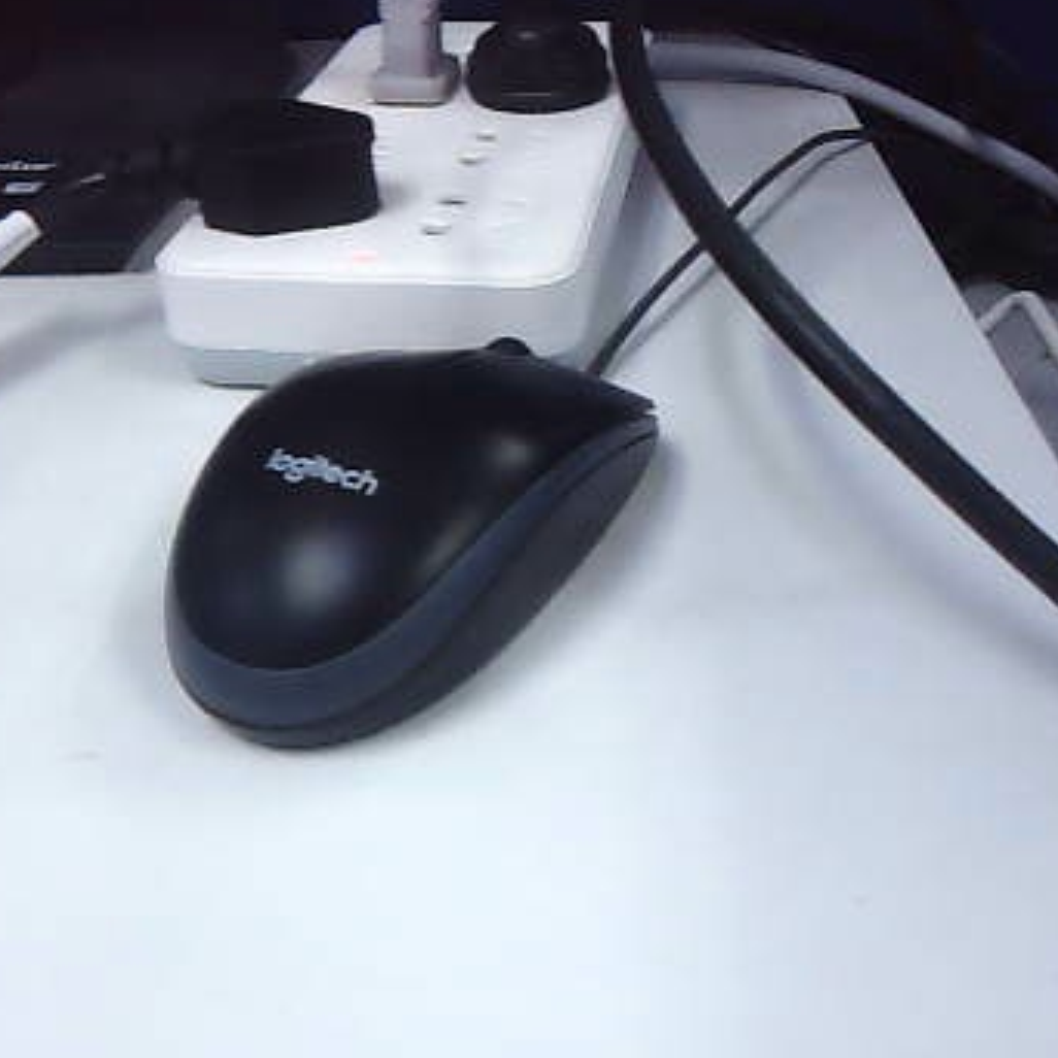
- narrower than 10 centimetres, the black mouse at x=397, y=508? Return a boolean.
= True
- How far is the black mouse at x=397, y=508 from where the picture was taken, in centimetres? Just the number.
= 22.0
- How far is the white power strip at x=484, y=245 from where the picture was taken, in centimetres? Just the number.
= 30.0
